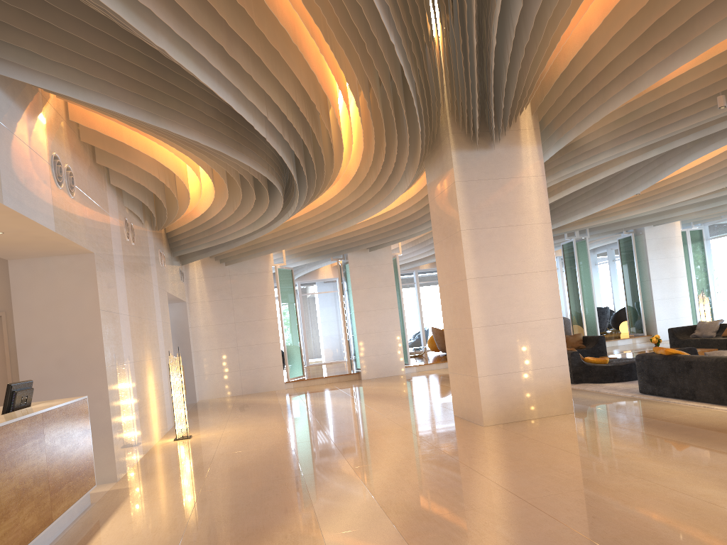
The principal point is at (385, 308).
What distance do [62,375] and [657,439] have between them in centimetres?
634

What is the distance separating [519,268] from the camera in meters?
8.13

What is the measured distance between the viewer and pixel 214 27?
4.69 meters

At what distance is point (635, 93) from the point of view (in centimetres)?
658

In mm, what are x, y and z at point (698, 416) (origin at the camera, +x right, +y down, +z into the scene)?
(3490, 1203, 7005)

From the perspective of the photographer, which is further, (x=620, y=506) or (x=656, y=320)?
(x=656, y=320)

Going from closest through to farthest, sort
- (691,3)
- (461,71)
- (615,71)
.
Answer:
1. (691,3)
2. (615,71)
3. (461,71)

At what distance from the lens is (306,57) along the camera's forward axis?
5821mm

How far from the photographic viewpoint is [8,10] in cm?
432

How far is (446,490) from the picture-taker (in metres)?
5.17

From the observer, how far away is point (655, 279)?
63.2 feet

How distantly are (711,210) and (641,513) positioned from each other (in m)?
15.6

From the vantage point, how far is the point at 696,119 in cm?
793

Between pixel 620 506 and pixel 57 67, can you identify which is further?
pixel 57 67

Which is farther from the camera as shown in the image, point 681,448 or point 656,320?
point 656,320

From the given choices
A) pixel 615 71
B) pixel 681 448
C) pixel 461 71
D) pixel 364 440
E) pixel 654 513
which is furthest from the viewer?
pixel 364 440

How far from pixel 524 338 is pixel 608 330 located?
1794 cm

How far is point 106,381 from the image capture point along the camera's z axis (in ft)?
23.3

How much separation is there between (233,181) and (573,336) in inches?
356

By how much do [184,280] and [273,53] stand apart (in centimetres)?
1147

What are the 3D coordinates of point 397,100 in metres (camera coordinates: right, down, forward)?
(0.17, -2.95, 8.90)

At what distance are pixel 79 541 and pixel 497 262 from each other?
18.1 feet

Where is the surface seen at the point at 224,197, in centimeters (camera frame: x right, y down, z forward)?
(-281, -194, 1101)
